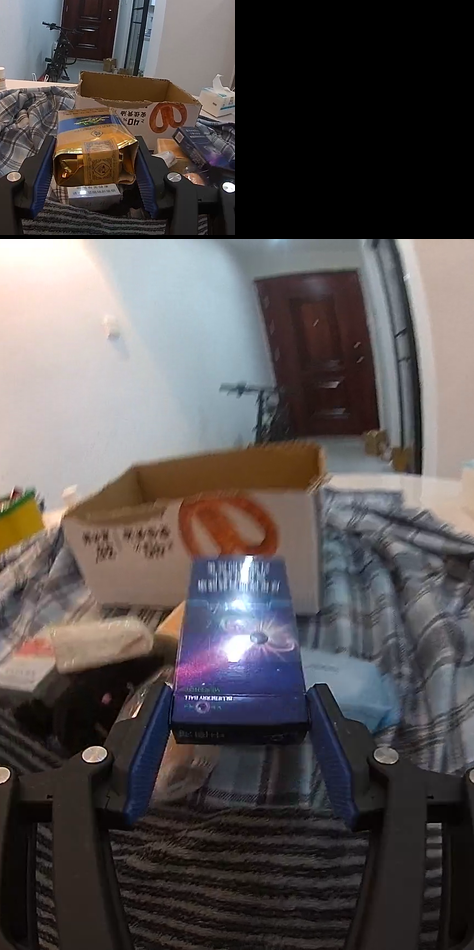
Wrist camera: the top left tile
need width of the gold packet at (94, 148)
46 millimeters

Please report the distance between the lens and the gold packet at (94, 148).
99 millimeters

